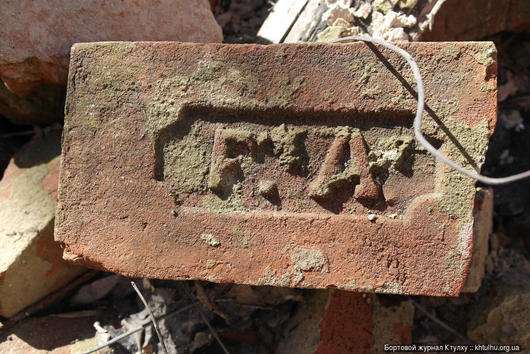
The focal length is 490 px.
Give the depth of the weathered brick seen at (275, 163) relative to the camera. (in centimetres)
29.7 centimetres

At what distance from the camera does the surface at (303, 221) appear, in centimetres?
28.9 centimetres

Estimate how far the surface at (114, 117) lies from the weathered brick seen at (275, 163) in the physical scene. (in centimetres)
10.1 centimetres

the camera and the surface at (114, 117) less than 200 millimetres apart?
nope

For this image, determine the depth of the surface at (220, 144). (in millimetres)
295 millimetres

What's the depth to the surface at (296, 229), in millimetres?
289 millimetres

